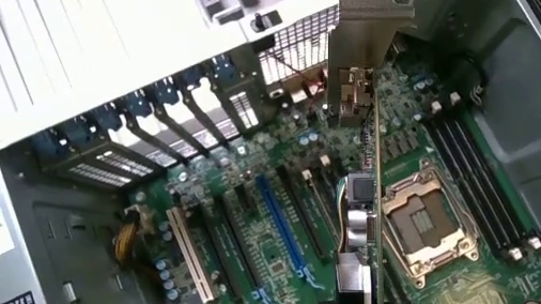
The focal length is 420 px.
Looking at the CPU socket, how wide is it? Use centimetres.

about 7.8 cm

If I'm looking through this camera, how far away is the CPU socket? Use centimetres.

about 38.0 cm

